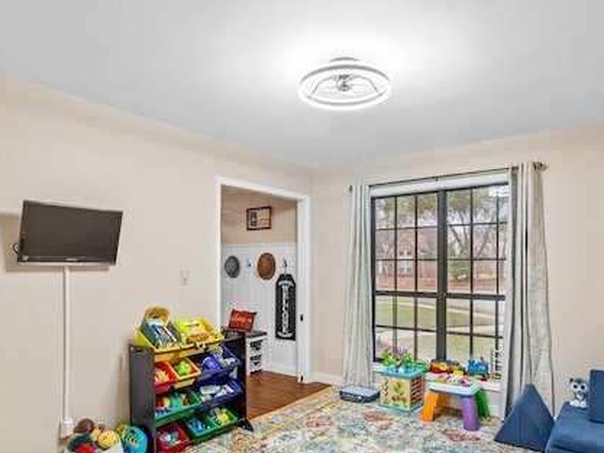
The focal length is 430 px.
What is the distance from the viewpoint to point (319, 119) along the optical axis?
11.7 ft

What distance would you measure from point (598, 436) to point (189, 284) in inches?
131

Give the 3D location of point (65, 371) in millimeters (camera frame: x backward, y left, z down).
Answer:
(-2946, 1592, 986)

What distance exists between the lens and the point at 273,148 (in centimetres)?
443

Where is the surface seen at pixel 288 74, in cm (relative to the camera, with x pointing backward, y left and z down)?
(-274, 7, -93)

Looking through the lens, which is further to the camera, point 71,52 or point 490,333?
point 490,333

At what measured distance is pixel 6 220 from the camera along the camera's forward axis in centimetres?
275

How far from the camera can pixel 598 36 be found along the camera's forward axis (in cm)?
224

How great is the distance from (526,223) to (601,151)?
816 mm

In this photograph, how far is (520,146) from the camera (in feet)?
13.0

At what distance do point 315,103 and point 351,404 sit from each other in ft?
9.99

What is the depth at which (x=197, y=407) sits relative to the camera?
134 inches

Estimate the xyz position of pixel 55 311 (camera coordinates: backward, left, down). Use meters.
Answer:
(-2.94, 1.64, 0.58)

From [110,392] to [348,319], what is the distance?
2.59m

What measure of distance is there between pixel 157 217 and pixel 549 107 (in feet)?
10.4

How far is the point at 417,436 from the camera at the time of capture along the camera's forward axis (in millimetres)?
3494

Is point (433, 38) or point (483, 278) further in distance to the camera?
point (483, 278)

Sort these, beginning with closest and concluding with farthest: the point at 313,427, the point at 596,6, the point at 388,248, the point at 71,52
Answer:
the point at 596,6 → the point at 71,52 → the point at 313,427 → the point at 388,248

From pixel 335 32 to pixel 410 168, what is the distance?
8.75 feet

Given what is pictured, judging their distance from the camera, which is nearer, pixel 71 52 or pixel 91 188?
pixel 71 52

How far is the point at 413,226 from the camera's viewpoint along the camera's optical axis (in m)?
4.74

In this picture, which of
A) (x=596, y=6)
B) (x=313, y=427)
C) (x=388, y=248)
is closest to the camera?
(x=596, y=6)

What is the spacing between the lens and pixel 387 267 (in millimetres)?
4914
